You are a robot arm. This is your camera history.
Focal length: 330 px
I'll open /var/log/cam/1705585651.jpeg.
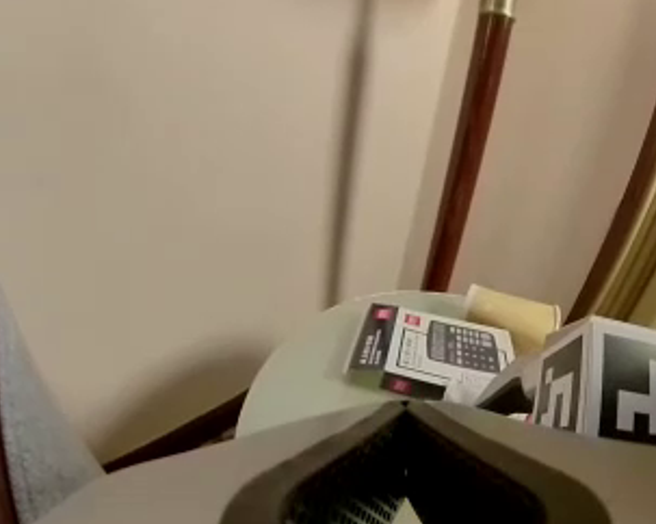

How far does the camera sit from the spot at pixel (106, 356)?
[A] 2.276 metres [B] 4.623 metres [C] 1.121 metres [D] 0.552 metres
[D]
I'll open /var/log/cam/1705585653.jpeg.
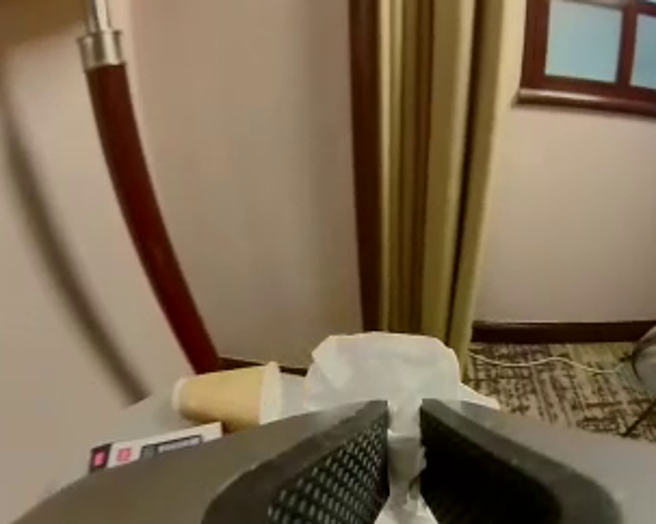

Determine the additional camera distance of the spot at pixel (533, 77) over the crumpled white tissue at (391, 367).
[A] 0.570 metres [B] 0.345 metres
[A]
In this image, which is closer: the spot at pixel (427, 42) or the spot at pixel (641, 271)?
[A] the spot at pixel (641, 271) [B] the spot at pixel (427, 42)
[B]
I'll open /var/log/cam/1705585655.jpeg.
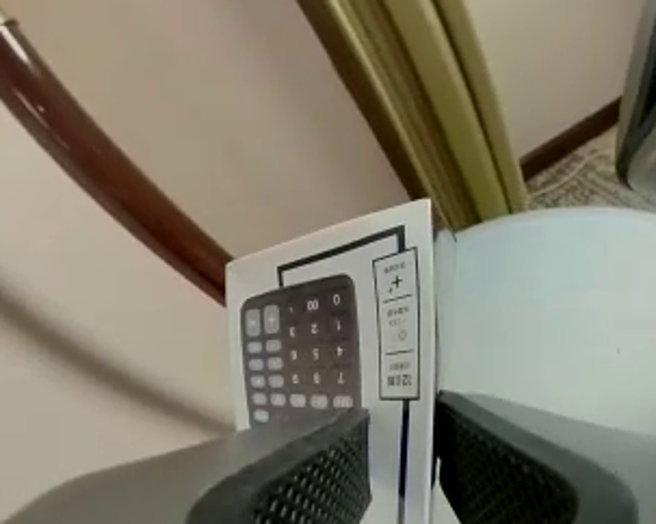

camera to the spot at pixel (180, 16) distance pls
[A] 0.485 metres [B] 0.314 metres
[A]
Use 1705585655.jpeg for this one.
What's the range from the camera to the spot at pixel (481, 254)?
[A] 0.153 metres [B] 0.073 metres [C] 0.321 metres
[C]
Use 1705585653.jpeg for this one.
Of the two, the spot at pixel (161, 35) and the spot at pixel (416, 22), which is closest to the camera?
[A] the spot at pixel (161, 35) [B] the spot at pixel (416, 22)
[B]
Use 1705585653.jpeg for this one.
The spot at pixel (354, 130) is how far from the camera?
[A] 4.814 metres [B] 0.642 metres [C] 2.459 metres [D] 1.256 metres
[B]
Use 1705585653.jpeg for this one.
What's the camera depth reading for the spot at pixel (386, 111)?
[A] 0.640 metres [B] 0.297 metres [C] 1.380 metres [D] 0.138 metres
[A]
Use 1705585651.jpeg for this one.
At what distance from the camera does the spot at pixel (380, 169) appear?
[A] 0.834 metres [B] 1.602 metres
[A]
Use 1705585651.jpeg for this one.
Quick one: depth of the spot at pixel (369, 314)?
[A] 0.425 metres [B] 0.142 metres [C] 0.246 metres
[A]
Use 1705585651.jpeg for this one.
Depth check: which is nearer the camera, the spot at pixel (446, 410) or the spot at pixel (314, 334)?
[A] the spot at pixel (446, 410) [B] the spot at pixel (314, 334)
[A]
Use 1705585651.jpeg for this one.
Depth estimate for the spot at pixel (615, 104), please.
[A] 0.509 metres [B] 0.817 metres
[A]
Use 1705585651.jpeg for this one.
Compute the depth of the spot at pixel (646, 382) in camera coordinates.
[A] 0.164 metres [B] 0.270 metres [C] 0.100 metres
[C]
